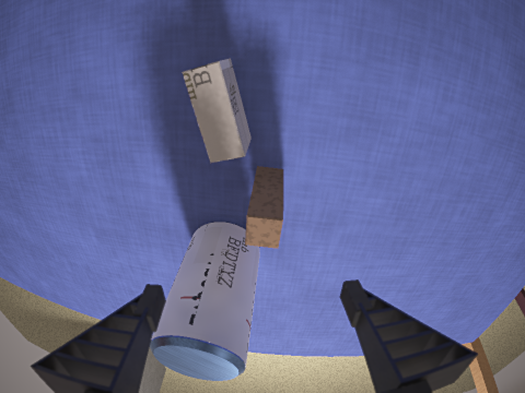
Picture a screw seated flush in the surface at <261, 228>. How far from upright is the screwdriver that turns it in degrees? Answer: about 0 deg
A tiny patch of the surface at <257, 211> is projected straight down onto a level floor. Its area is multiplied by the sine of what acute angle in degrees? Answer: about 2 deg
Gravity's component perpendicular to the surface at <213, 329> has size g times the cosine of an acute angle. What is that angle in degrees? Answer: about 90 deg
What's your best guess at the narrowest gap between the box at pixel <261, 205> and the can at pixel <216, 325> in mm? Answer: about 36 mm
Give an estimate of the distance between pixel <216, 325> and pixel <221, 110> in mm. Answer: about 128 mm
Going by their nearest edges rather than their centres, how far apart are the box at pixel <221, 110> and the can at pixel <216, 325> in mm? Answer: about 70 mm
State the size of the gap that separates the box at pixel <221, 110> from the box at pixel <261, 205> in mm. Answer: about 23 mm
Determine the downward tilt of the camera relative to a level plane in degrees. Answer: about 58 deg
